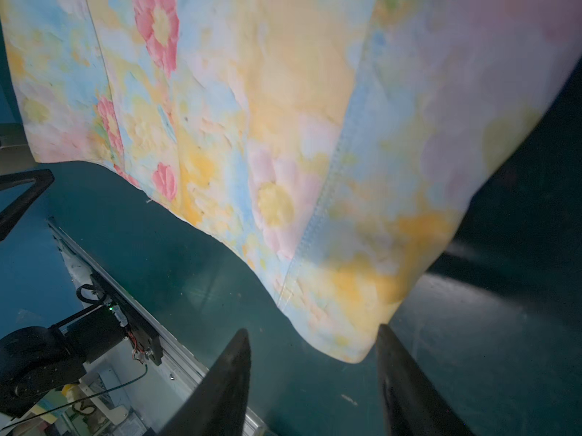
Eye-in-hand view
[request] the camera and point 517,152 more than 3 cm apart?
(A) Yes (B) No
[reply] (A)
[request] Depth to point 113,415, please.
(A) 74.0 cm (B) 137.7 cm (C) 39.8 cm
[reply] (A)
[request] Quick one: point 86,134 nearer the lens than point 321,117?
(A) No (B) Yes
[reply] (A)
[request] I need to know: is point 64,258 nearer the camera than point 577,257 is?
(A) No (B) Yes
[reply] (A)
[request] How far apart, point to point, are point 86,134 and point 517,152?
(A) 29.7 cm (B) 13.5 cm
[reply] (A)
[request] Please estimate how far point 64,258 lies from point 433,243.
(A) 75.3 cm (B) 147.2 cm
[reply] (A)
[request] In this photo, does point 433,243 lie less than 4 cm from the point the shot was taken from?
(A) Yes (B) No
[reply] (B)
